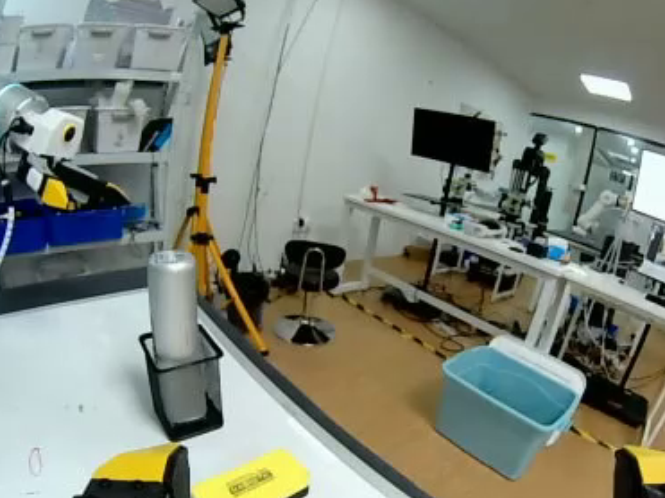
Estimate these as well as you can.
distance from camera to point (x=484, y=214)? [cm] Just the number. 275.9
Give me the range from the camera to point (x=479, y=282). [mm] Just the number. 3575
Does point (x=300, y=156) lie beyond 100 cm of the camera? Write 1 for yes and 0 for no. 1
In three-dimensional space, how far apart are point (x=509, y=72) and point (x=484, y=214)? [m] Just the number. 2.958
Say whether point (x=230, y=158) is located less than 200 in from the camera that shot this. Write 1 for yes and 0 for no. 1
